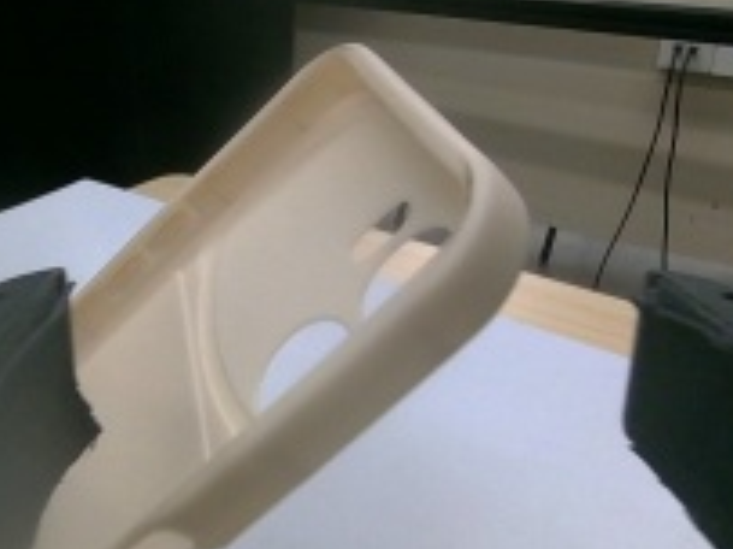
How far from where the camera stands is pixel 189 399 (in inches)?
5.90

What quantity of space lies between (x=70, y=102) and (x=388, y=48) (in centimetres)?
68.3

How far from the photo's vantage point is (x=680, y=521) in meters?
0.33

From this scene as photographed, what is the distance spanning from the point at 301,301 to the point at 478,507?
20.6 cm

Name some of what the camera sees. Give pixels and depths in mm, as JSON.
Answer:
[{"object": "phone case", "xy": [312, 269], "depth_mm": 155}]

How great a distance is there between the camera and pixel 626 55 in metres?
1.44

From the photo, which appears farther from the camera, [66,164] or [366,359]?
[66,164]

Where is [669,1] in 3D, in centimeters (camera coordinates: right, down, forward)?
(39.4, -35.9, 107.4)

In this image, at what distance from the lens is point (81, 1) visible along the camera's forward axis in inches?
60.07

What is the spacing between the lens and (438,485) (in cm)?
34.1

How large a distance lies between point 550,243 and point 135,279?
187.4 cm

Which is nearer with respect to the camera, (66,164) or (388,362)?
(388,362)

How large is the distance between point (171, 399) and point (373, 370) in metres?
0.07

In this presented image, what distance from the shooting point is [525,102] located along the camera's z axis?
5.158 feet

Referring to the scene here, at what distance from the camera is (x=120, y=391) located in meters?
0.16

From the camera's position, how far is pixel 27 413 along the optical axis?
0.07m

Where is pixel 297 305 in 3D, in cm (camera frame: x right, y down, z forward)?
(-1.4, 0.6, 15.5)

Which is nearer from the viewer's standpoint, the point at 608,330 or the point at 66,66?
the point at 608,330
